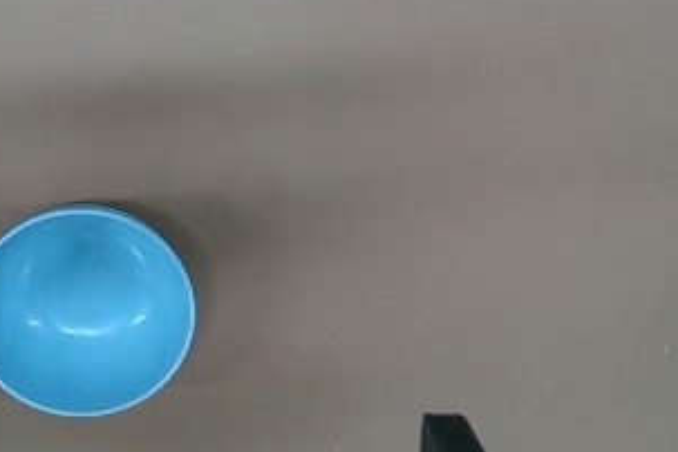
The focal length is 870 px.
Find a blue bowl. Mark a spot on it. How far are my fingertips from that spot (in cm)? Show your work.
Where the fingertips would meet: pixel (169, 431), depth ≈ 16.4 cm
Blue bowl: pixel (79, 300), depth ≈ 56.1 cm
Ahead = object depth − fingertip depth = 56.1 − 16.4 = 39.7 cm
Right of the fingertips ≈ -8.3 cm
Down from the fingertips ≈ 6.5 cm
Distance = √(ahead² + right² + down²) = √(39.7² + (-8.3)² + 6.5²) = 41.1 cm
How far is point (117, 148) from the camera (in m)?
0.549
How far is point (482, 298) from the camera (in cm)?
58.7
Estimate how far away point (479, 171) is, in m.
0.566
